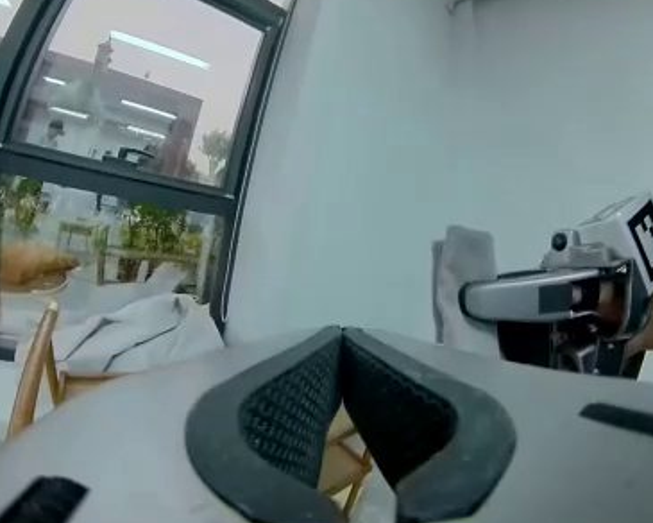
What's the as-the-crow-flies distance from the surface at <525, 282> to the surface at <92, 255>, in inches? 48 in
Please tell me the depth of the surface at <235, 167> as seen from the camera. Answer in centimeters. 95 cm
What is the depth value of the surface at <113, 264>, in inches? 36 in
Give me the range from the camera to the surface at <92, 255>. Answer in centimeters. 84 cm
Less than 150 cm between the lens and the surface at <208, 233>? yep
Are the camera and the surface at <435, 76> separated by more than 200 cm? nope
